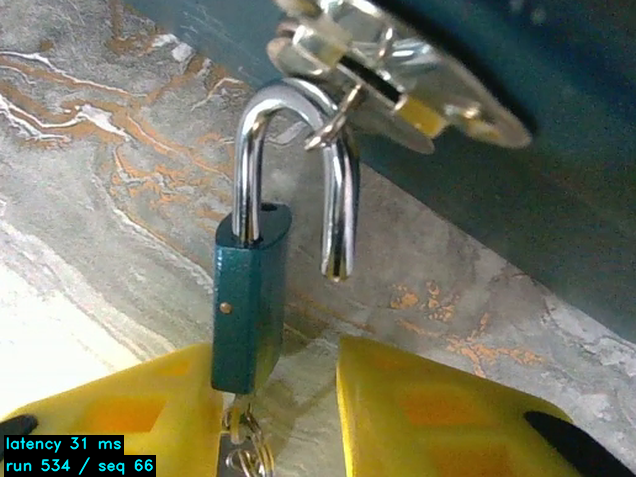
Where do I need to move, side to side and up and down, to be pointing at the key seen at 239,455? 0.008 meters left, 0.017 meters down
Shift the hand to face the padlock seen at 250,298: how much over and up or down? 0.005 meters left, 0.022 meters up
